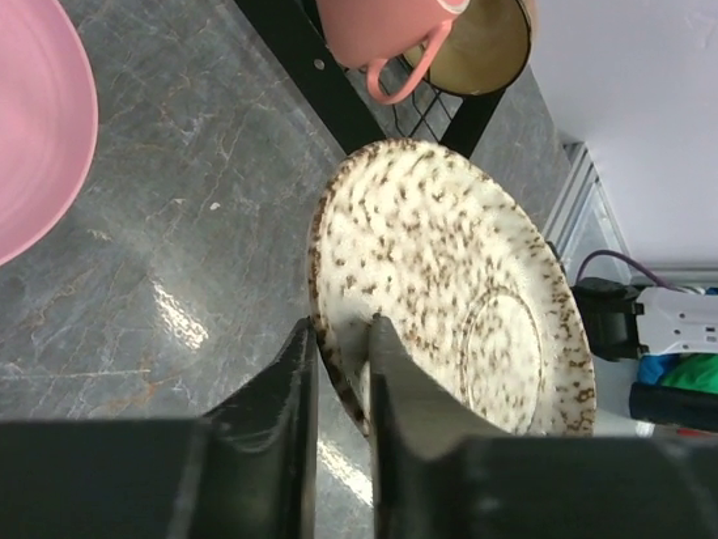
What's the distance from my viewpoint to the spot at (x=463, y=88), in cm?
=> 49.6
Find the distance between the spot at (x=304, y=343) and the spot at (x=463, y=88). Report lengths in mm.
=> 440
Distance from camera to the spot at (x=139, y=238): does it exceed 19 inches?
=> No
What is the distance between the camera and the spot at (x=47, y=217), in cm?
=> 27.3
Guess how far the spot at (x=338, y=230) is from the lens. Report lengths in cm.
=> 14.0
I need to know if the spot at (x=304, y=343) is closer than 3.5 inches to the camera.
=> No
